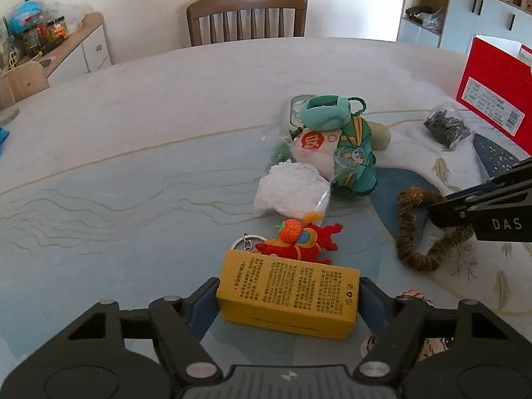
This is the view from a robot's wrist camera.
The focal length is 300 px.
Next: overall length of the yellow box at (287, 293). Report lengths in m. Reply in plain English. The longest side of the yellow box at (287, 293) is approximately 0.066 meters.
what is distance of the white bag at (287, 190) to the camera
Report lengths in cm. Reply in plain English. The depth of the white bag at (287, 190) is 19.8 centimeters.
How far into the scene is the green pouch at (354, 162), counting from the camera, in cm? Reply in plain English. The range from the camera to the green pouch at (354, 162) is 20.3 centimeters.
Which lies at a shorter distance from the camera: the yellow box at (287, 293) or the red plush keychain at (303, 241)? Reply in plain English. For the yellow box at (287, 293) versus the red plush keychain at (303, 241), closer to the camera is the yellow box.
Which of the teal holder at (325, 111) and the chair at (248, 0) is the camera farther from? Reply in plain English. Given the teal holder at (325, 111) and the chair at (248, 0), the farther one from the lens is the chair.
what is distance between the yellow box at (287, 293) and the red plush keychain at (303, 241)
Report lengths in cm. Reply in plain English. Between the yellow box at (287, 293) and the red plush keychain at (303, 241), the distance is 4.9 centimeters.
